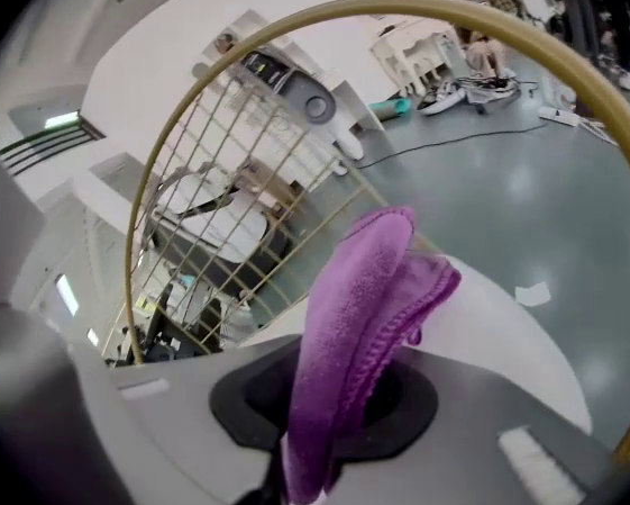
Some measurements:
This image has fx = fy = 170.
* **pixel (382,119) depth estimate (metres):** 1.466
* **pixel (235,285) depth value (metres):** 1.343
* **estimated depth of pixel (242,205) (metres):** 1.290
* **the purple cloth located at (358,306) observed depth (metres):** 0.065
* **Euclidean distance pixel (382,119) to the purple cloth located at (358,306) (metres):** 2.132
